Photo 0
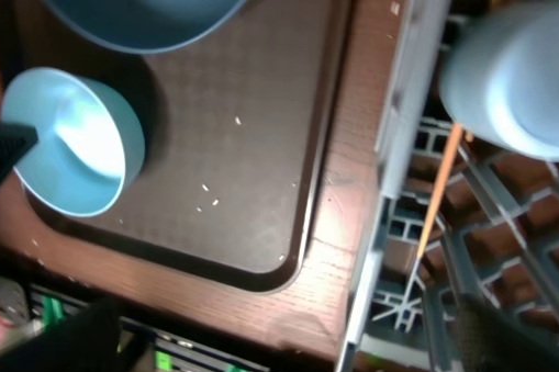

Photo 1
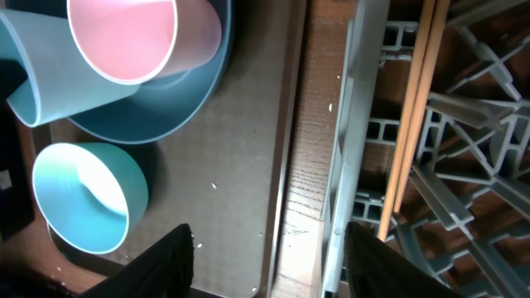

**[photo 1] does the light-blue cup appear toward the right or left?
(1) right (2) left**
2

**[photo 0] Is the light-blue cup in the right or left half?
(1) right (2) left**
2

